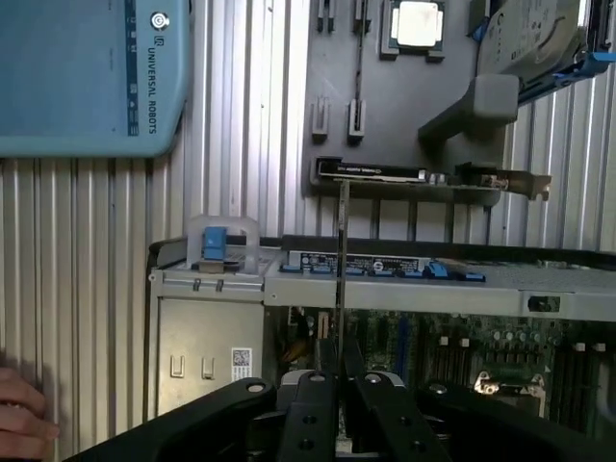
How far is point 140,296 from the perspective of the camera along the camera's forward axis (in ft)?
1.333

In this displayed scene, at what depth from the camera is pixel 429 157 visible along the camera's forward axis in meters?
0.388

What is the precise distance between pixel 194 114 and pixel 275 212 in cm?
13.3

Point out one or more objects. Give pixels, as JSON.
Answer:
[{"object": "ram", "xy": [342, 270]}]

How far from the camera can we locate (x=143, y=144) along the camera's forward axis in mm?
358

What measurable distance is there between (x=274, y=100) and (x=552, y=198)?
1.028 ft

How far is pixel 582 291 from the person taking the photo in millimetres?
238

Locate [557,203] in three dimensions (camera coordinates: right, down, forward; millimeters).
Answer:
(268, -34, 401)

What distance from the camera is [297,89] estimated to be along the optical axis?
394 millimetres

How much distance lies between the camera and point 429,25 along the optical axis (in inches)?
14.47

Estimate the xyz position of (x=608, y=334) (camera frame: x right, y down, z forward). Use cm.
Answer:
(30.5, 10.0, 37.9)

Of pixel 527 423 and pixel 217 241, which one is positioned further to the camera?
pixel 217 241

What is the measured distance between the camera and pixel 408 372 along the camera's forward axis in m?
0.388

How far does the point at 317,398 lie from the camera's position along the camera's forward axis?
0.096m

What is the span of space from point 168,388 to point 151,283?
68 millimetres

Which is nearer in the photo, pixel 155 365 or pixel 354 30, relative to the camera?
pixel 155 365

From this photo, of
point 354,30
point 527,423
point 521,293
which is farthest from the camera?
point 354,30

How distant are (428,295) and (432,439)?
0.163 metres
